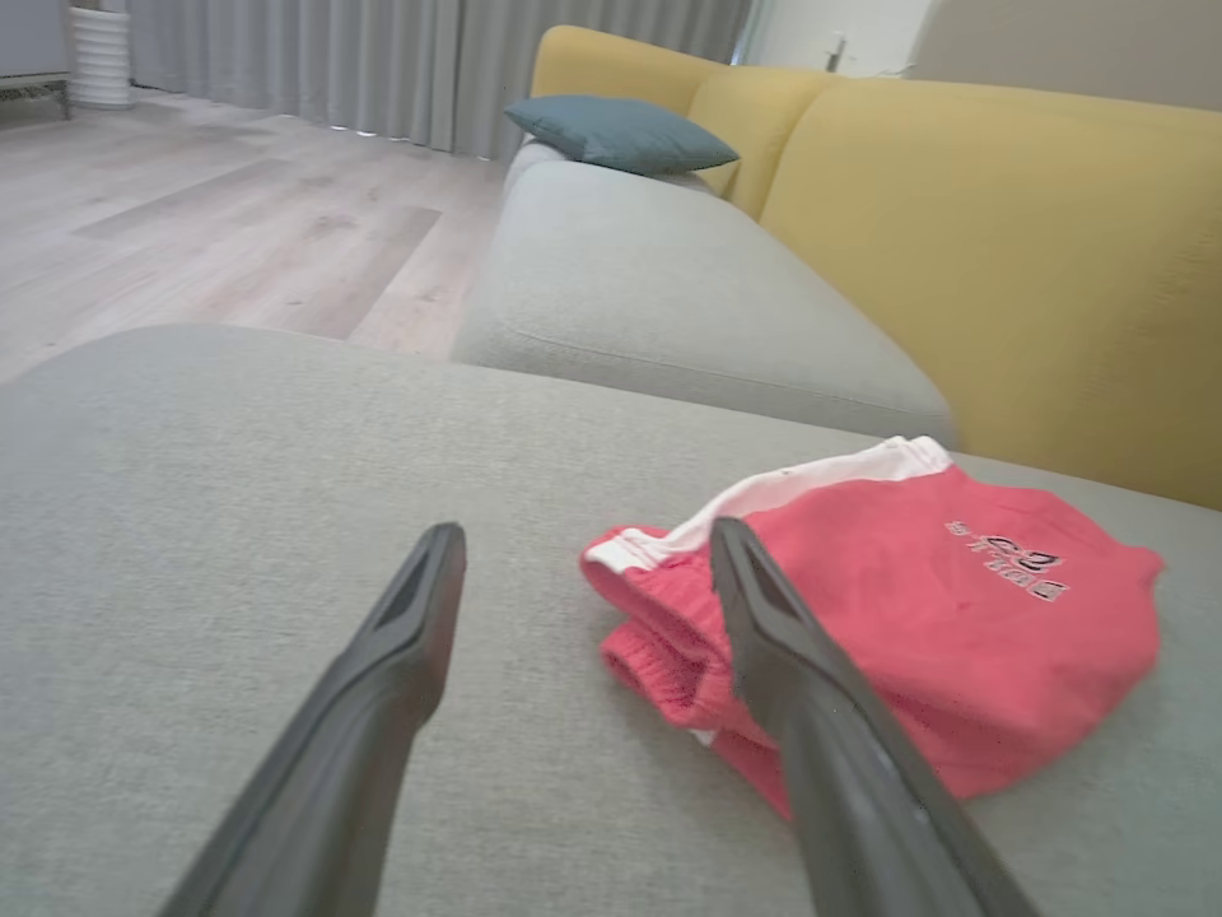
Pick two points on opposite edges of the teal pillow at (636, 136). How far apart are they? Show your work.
Actual size: about 64.9 cm
Opposite edges: (506, 108), (738, 159)
Size in the image = sqrt((738 - 506)^2 + (159 - 108)^2) = 238 px
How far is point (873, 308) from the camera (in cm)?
96.0
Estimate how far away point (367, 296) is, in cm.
144.8
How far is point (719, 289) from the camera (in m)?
0.735
